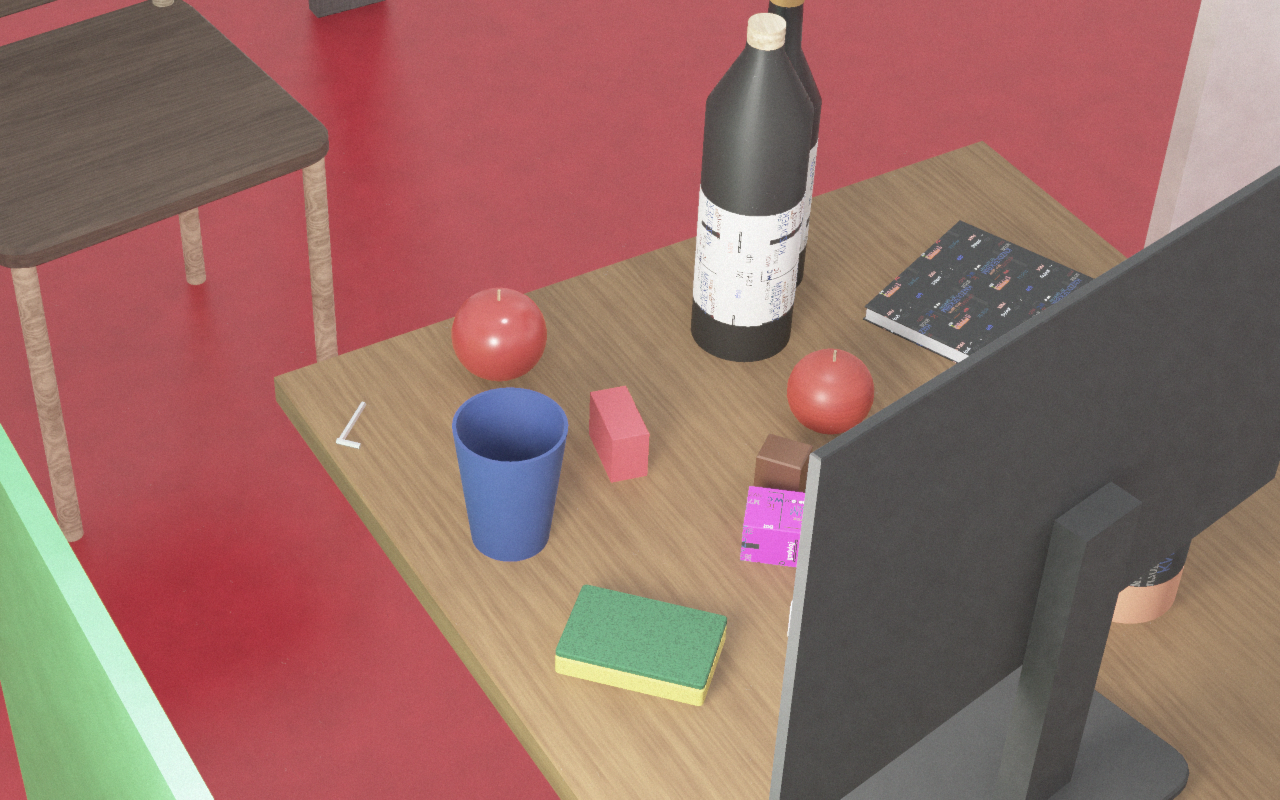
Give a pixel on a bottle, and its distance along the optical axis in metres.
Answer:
(751, 200), 1.784 metres

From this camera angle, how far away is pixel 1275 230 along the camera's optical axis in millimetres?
1360

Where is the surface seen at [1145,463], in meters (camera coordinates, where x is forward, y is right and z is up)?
(1.409, 0.325, -0.041)

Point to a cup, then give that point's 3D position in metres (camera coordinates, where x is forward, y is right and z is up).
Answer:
(516, 488), at (1.638, -0.092, -0.066)

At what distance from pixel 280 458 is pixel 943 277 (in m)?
1.206

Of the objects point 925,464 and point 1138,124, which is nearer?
point 925,464

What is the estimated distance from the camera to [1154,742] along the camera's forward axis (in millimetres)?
1574

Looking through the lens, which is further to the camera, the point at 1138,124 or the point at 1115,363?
the point at 1138,124

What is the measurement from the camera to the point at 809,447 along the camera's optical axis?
5.714 ft

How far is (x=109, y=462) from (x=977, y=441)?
187.9 centimetres

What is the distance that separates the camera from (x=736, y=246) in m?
1.817

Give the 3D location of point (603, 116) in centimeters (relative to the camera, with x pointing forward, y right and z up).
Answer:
(354.5, -5.9, 45.8)

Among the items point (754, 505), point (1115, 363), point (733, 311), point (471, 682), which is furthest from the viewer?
point (471, 682)

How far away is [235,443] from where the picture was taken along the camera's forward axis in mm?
2919

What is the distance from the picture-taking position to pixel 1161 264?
50.06 inches

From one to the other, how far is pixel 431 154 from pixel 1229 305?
7.258 ft

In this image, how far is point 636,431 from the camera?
1.751 metres

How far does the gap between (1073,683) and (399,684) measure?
1.302 metres

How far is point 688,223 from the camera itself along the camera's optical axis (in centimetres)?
333.2
